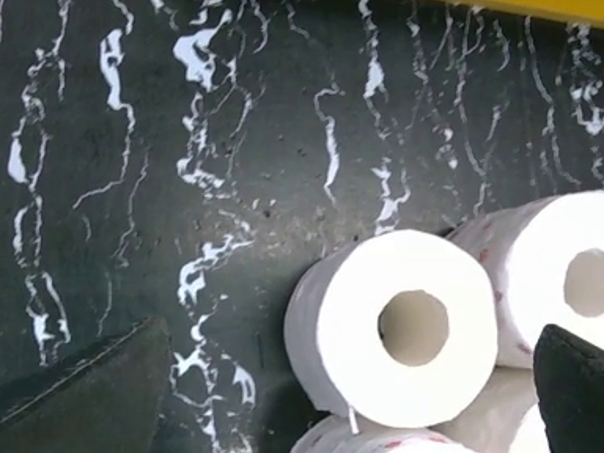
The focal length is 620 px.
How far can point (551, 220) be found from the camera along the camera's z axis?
0.335 m

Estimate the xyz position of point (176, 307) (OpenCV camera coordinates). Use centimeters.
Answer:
(-7.9, 5.2, 39.7)

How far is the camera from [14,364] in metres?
0.372

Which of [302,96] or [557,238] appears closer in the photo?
[557,238]

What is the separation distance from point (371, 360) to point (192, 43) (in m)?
0.245

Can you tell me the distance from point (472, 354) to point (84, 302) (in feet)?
0.766

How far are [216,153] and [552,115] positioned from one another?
26.7 centimetres

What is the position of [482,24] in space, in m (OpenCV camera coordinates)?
(0.141, -0.157, 0.477)

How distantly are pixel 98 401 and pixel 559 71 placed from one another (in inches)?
18.68

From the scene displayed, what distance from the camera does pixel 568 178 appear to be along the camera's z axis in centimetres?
47.5

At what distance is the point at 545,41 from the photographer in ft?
1.601

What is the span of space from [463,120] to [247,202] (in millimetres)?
176

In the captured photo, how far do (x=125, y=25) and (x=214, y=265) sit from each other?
0.166m

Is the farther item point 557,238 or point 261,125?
point 261,125

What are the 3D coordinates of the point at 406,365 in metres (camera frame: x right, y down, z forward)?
(0.055, 0.074, 0.320)

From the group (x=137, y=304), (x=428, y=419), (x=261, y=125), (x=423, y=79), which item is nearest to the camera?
(x=428, y=419)

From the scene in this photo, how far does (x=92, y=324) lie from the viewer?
38.5cm

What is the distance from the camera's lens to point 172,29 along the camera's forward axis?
1.384 feet

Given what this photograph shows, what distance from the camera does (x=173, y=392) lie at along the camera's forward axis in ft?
1.276

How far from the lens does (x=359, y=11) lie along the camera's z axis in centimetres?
45.5

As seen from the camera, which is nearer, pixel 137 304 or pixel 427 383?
pixel 427 383

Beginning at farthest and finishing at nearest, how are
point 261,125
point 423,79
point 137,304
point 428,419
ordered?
1. point 423,79
2. point 261,125
3. point 137,304
4. point 428,419

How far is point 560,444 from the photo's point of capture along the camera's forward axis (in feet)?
0.395
